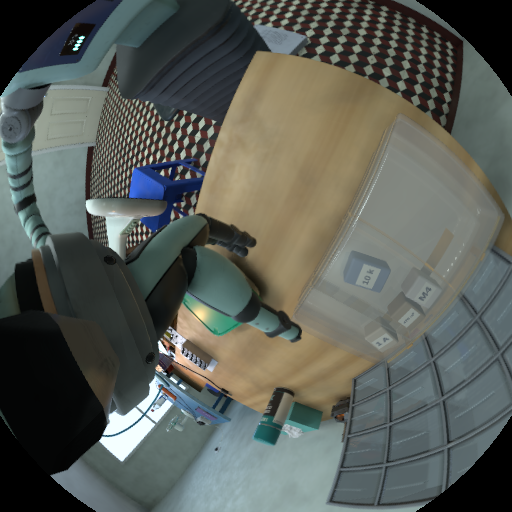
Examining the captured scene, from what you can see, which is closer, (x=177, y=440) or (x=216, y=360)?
(x=216, y=360)

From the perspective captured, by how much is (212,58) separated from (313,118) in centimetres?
25.7

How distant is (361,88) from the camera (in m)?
0.135

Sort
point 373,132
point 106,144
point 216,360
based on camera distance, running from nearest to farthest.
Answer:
point 373,132 < point 216,360 < point 106,144

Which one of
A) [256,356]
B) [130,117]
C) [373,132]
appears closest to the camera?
[373,132]

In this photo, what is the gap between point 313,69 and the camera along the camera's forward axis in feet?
0.475

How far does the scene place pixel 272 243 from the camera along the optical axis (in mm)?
273

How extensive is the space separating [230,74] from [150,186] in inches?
23.77

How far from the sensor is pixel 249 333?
0.374 metres

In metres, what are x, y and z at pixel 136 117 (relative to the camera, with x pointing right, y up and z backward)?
(-1.165, 1.351, -1.129)

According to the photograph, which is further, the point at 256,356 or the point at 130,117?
the point at 130,117

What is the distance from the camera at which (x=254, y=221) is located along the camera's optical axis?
0.271m

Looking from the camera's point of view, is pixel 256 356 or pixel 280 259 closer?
pixel 280 259

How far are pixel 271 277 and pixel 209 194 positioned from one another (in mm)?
172

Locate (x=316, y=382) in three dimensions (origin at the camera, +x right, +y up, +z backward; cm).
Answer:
(15.3, -31.9, -36.4)

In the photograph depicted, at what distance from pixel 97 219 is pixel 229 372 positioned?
121.53 inches

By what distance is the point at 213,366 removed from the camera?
518mm

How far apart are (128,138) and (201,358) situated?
2050 millimetres

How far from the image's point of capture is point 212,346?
462 millimetres

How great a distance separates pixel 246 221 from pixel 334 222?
0.428 feet

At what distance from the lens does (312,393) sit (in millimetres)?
390

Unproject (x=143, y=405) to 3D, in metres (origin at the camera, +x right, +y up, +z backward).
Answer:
(-1.661, -2.207, -1.661)

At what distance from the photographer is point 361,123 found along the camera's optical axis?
159 millimetres
